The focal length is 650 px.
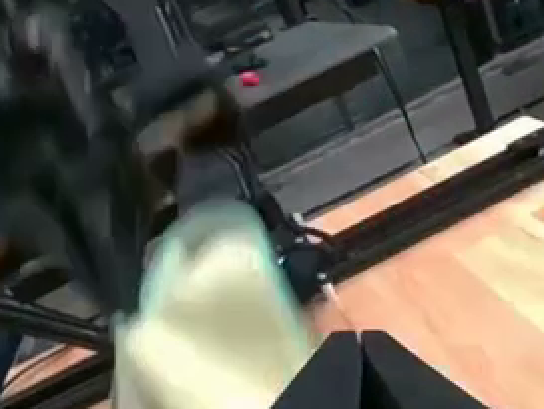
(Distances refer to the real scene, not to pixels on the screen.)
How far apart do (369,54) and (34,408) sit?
0.713 metres

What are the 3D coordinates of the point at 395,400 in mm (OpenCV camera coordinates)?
(15, 24, 77)

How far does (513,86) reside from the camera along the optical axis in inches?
136.63

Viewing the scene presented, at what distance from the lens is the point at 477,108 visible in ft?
9.647

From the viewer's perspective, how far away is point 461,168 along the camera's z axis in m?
0.803

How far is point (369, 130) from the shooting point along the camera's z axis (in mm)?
3725

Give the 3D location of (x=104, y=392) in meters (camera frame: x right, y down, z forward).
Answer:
(-0.176, 0.198, 0.677)

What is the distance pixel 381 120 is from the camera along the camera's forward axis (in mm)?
3726

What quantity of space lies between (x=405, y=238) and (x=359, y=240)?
0.054 m

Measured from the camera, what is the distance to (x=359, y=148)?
11.732ft

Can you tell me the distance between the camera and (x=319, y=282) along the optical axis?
0.680 meters

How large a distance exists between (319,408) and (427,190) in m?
0.713

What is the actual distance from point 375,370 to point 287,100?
0.961 meters

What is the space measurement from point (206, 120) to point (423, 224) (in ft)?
1.395

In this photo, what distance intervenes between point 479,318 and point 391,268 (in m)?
0.147

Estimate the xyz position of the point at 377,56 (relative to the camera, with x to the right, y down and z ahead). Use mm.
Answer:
(173, -237, 1055)

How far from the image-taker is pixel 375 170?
10.604 ft

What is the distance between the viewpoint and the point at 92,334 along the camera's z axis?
0.675 metres
